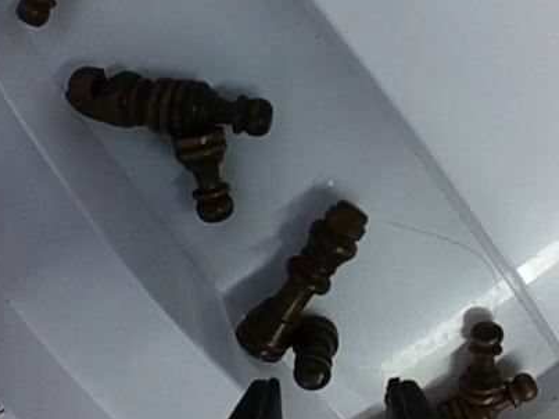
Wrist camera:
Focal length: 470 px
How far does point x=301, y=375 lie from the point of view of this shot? 13.4 cm, roughly.
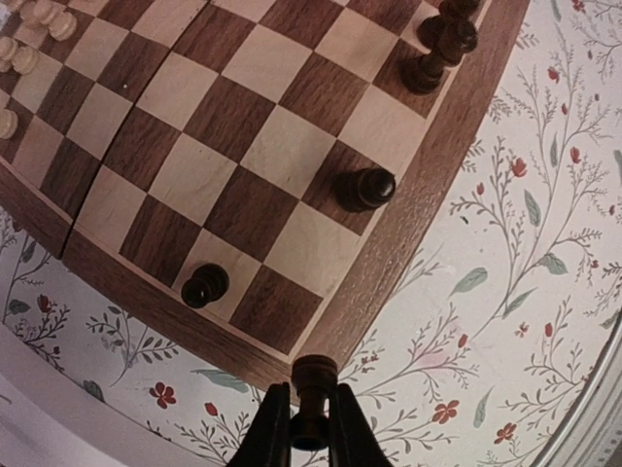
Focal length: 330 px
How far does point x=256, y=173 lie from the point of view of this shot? 13.5 cm, roughly.
